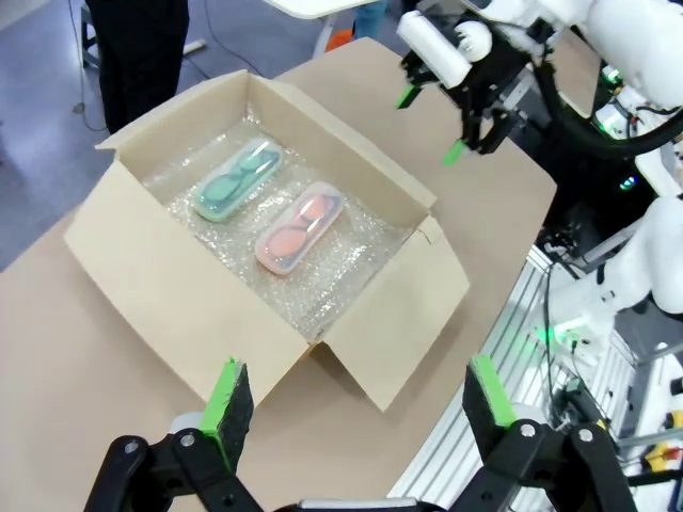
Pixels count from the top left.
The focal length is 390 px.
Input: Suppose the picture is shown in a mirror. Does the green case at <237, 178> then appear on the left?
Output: no
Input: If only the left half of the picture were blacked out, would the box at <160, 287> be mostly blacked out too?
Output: yes
